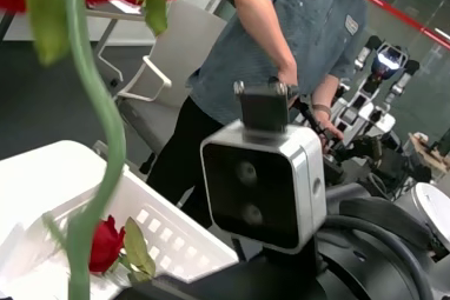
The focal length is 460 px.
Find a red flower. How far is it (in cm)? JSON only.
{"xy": [106, 246], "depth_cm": 66.8}
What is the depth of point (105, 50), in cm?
378.2
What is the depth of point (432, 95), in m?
5.104
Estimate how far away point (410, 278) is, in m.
0.231
